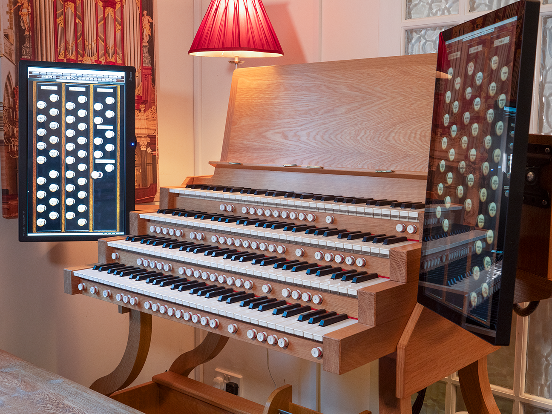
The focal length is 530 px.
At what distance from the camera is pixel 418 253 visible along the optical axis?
58.7 inches

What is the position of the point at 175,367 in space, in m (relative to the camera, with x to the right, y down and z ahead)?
(-0.50, 0.80, 2.65)

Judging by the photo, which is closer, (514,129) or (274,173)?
(514,129)

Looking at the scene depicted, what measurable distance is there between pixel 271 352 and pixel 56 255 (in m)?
1.27

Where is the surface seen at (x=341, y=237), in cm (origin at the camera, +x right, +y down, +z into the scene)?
(21, 10, 168)

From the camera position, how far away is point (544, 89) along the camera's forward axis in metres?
2.07

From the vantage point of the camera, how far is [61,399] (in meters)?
1.38

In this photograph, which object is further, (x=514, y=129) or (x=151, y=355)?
(x=151, y=355)

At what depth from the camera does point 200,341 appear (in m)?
3.37

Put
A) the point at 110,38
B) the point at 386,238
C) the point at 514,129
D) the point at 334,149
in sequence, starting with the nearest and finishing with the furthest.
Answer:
the point at 514,129 < the point at 386,238 < the point at 334,149 < the point at 110,38

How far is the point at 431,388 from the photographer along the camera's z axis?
2475 millimetres

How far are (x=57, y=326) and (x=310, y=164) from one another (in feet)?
5.20

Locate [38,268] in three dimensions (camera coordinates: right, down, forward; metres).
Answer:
(-1.16, 0.30, 2.61)

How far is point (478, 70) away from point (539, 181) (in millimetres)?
492

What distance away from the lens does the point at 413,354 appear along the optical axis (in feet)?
4.82

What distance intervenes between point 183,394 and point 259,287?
1042mm

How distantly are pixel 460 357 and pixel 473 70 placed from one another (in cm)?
91

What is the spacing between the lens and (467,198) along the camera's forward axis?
127 centimetres

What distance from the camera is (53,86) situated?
7.41 ft

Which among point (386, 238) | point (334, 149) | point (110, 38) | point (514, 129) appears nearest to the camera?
point (514, 129)

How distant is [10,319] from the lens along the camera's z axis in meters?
2.51

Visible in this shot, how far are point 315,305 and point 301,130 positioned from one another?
2.97 ft

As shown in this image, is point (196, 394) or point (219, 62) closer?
point (196, 394)
